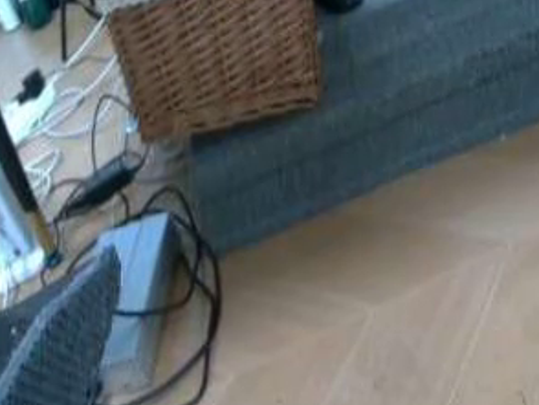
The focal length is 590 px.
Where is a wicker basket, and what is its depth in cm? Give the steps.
Position in the image: (217, 44)
Opposite edges: (123, 72), (314, 24)
Apparent span = √((314 − 123)² + (72 − 24)²) = 197 px
Physical span ≈ 28.3 cm
Depth = focal length × physical span ÷ apparent span = 590 × 28.3 ÷ 197 = 84.8 cm
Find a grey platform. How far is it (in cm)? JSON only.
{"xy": [470, 44], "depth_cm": 91.8}
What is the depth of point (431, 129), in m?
0.92
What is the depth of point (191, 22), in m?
0.84
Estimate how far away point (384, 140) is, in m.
0.92
